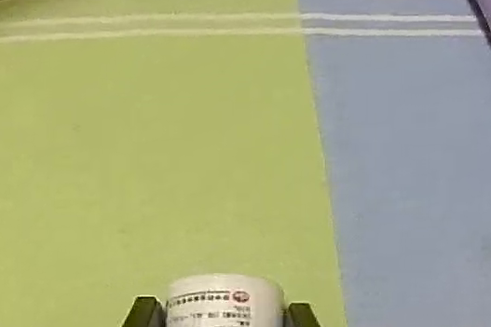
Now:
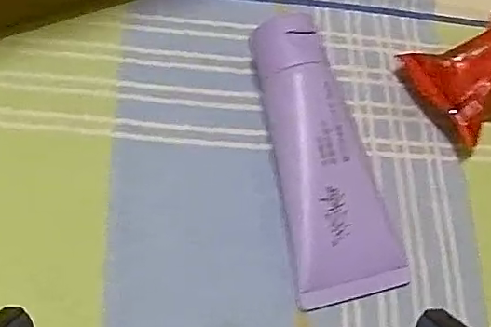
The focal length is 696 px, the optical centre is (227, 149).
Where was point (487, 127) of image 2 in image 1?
out of view
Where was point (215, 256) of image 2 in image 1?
[453, 158]
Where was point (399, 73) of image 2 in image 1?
out of view
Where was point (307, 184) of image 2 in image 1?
out of view
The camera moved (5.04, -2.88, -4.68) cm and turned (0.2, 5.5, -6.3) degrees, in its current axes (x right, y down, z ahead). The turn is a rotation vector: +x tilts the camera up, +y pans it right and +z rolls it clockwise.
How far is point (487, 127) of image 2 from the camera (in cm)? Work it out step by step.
Same point in image 1: out of view, so can't triangulate
Depth ≈ 29.4 cm
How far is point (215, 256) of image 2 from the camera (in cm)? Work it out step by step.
Same point in image 1: (453, 158)
Lens distortion: too large to triangulate
Depth ≈ 24.7 cm
